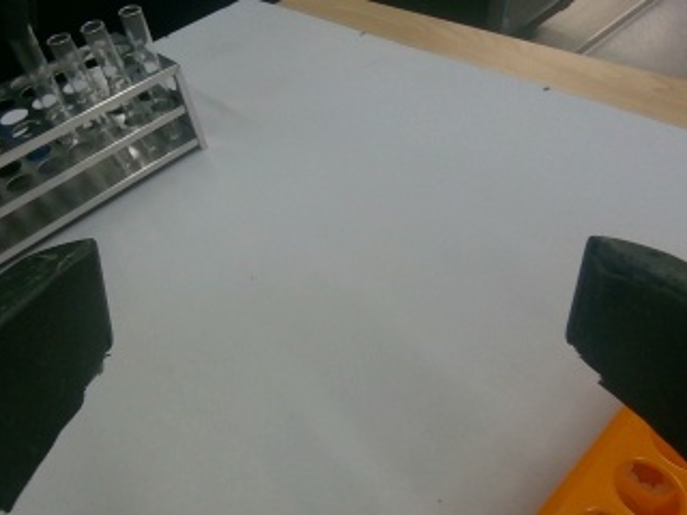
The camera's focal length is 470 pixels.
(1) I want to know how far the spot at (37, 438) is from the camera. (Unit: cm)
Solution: Roughly 6.3cm.
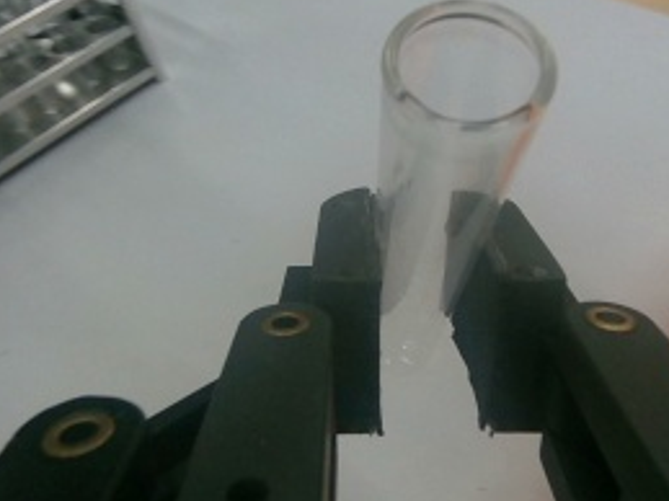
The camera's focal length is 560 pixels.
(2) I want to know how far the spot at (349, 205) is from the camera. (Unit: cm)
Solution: Roughly 10.1cm.
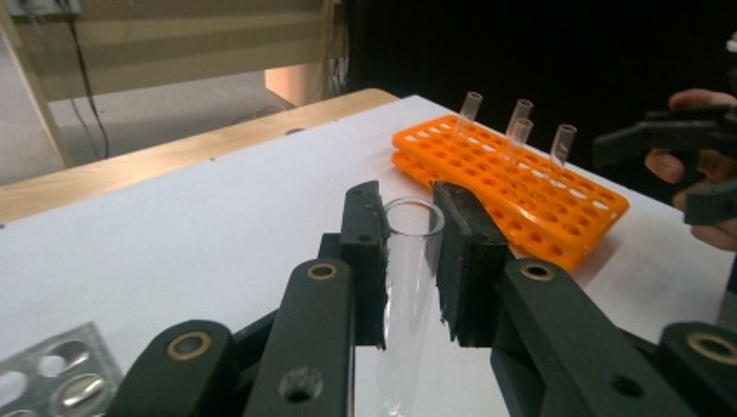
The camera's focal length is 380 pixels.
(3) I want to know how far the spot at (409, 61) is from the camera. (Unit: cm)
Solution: Roughly 143.5cm.
